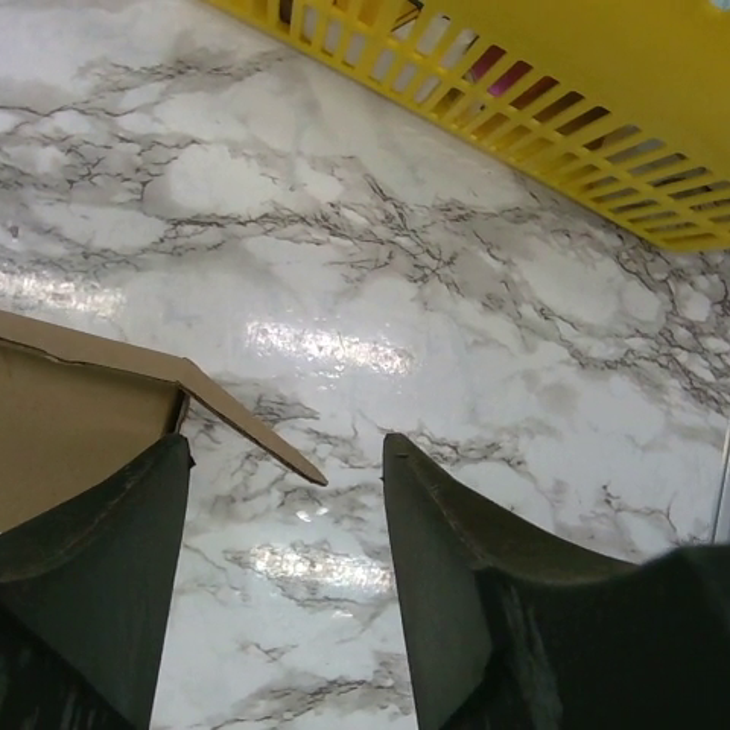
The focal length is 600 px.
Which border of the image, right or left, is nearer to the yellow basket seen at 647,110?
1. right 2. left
1
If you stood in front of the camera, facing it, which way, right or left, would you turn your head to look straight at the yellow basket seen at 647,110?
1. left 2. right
1
